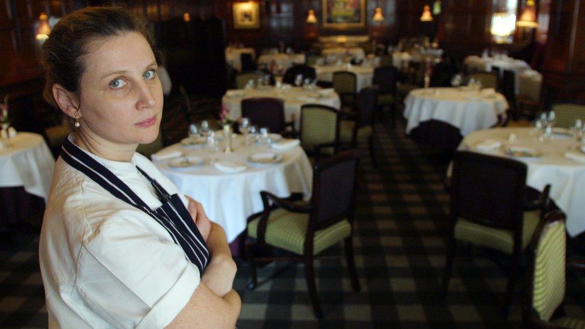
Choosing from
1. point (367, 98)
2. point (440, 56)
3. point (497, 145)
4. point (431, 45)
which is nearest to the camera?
point (497, 145)

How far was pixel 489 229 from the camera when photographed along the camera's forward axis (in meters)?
3.04

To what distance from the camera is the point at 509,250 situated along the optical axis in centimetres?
296

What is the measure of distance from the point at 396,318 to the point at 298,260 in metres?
0.73

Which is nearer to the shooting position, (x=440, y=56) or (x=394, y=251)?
(x=394, y=251)

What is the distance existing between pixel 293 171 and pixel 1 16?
5223 mm

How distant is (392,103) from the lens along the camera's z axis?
798 cm

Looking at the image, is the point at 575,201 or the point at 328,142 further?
the point at 328,142

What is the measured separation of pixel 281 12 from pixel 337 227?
555 inches

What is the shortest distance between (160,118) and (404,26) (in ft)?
54.5

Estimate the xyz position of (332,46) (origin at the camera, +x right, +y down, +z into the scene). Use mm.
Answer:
(1342, -3915, 15633)

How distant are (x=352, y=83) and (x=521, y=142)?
3902mm

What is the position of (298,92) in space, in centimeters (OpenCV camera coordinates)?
(9, -102, 671)

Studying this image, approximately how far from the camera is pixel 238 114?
243 inches

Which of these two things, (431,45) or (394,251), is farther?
(431,45)

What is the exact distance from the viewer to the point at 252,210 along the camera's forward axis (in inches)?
132

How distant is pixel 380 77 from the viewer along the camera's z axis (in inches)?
314

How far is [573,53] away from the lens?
620cm

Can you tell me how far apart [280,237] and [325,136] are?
6.55ft

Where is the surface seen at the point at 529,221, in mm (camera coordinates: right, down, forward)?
(1573, 378, 3129)

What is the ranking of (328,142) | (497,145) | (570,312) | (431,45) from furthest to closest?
(431,45) > (328,142) > (497,145) > (570,312)

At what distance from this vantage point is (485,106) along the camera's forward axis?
225 inches

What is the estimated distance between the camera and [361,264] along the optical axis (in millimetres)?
3760
